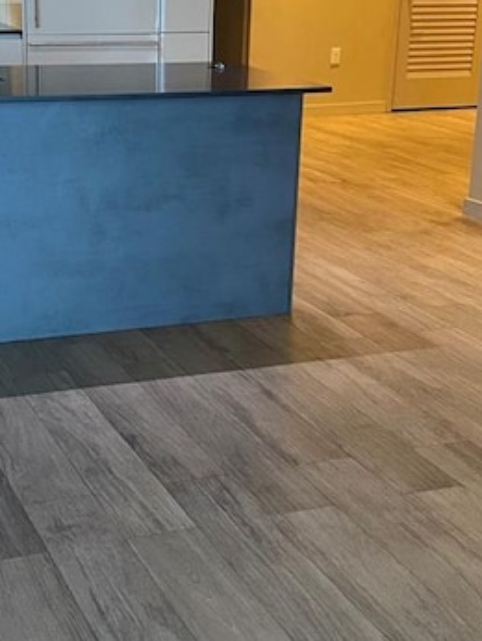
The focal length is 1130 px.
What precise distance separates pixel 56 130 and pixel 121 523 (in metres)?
1.65

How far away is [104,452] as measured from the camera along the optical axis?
10.5 ft

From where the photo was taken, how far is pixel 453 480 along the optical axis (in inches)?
124

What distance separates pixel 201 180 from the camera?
4193mm

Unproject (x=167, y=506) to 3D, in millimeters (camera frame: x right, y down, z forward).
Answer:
(-190, 478, 2925)

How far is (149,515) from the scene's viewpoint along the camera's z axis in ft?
9.43

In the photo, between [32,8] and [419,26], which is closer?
[32,8]

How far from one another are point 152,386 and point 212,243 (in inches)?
30.8

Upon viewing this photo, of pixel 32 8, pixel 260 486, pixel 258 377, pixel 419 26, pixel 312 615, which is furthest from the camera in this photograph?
pixel 419 26

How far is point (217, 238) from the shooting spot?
14.1 ft

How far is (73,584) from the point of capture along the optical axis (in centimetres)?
255

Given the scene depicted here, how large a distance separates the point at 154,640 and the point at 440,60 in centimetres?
774

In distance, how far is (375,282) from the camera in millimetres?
4946

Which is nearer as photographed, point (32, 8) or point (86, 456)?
point (86, 456)

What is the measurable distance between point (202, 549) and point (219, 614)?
0.27 m

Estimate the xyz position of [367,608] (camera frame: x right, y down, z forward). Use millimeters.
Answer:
(275, 631, 2536)

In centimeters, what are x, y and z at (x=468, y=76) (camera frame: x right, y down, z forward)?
(187, -202, 953)

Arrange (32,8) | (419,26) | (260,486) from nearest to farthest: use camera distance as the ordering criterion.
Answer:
1. (260,486)
2. (32,8)
3. (419,26)

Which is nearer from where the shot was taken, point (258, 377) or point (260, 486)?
point (260, 486)

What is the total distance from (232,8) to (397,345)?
5.23 m

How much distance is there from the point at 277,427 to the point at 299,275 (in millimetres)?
1640

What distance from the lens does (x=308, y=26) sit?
8.74 metres

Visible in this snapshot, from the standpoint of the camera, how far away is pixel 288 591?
2.58 meters
